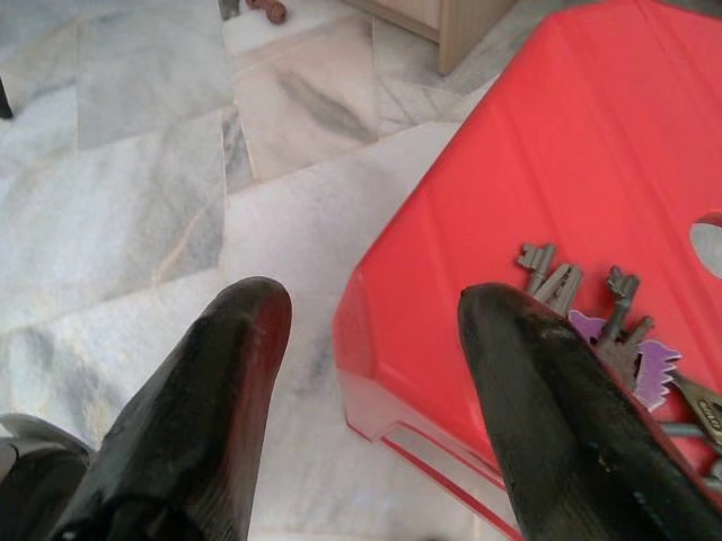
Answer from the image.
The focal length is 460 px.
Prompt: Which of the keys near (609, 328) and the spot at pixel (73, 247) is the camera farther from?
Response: It's the spot at pixel (73, 247).

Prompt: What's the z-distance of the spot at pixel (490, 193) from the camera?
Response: Somewhere near 8 inches.

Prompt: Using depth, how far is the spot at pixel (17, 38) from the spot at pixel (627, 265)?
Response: About 52 inches, straight-line.

